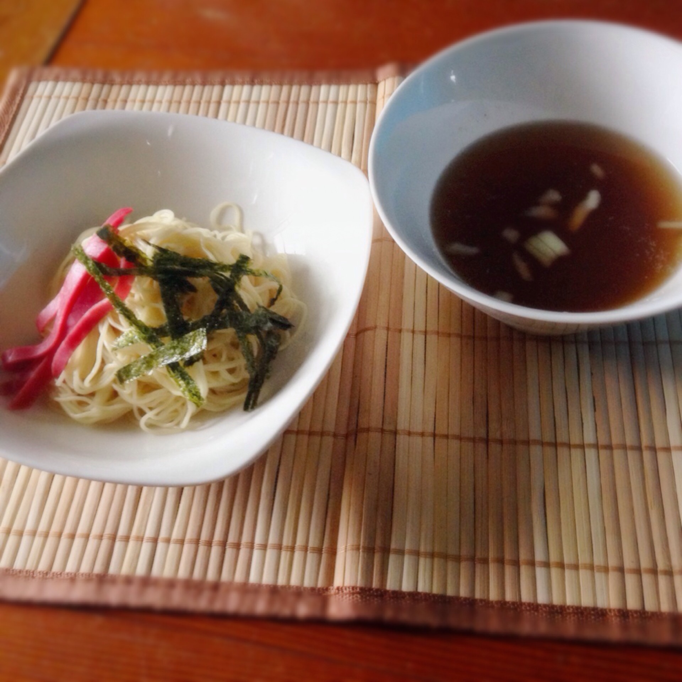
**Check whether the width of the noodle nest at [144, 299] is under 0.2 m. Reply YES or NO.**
YES.

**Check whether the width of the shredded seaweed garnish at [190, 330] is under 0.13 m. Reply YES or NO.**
YES.

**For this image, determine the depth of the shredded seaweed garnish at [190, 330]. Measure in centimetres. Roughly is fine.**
39 cm.

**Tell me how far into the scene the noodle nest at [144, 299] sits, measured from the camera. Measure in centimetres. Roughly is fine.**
40 cm.

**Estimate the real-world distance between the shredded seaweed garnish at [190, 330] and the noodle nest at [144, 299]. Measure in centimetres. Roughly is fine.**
3 cm.

